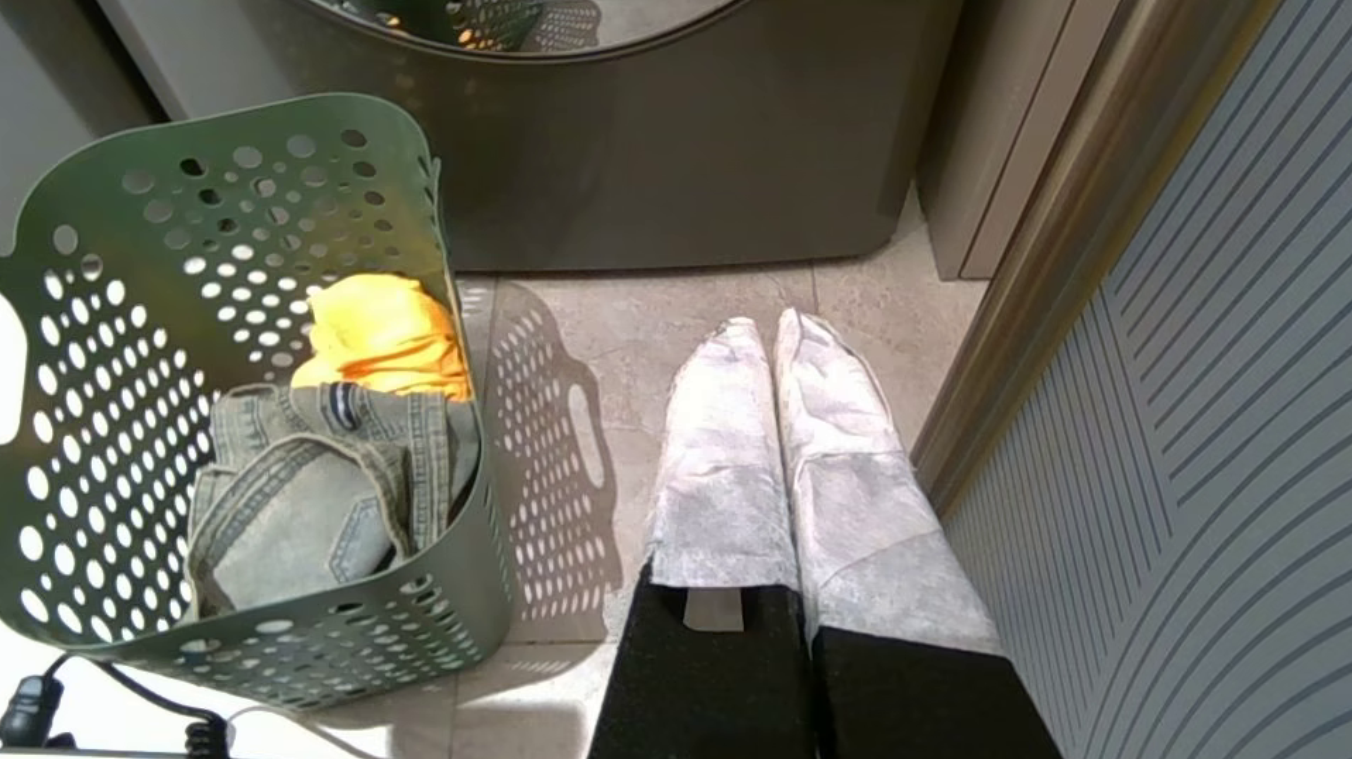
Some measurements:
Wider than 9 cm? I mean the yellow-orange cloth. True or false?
True.

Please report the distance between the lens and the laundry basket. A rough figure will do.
71 cm.

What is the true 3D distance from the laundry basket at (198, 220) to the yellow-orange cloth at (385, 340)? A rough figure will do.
17 cm.

